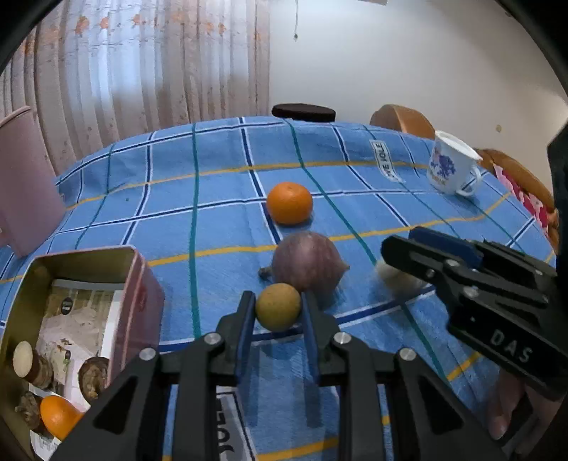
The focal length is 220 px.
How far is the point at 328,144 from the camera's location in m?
0.32

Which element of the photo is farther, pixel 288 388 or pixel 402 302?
pixel 402 302

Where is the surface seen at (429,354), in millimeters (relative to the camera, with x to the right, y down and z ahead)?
(112, 83, 116)

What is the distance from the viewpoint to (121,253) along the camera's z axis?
12.5 cm

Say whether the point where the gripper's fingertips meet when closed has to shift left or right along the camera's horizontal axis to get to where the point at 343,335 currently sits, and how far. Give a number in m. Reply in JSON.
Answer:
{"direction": "right", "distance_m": 0.026}

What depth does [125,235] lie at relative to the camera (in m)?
0.20

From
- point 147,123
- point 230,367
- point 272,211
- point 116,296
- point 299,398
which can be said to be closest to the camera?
point 230,367

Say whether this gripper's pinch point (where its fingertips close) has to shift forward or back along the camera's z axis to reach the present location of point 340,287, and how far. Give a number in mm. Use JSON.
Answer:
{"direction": "forward", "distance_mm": 32}

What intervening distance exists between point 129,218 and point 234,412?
0.23 metres

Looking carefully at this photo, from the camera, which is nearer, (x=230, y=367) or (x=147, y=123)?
(x=230, y=367)

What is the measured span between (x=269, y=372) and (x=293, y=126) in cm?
32.9

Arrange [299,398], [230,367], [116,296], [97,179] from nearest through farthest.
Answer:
[230,367] < [299,398] < [116,296] < [97,179]

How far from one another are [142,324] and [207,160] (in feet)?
0.83

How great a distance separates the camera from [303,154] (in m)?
0.31

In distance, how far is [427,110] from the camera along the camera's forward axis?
1620 mm

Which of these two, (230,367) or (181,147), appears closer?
(230,367)

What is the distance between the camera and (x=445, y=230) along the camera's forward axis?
0.22 meters

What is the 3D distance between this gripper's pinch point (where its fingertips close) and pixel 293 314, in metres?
0.02

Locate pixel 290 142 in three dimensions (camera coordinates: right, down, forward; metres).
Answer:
(0.020, -0.153, 0.308)

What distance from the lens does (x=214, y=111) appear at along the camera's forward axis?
54.42 inches

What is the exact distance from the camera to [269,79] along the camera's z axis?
1927 millimetres

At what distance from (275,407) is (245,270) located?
10.5cm

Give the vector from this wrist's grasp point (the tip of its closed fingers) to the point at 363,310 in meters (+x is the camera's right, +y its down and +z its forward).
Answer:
(0.064, 0.016, 0.017)

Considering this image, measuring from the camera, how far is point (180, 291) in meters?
0.15

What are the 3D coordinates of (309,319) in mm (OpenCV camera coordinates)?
(14, 34, 92)

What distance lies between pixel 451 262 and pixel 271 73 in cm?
261.3

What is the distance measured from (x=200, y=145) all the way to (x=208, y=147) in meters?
0.01
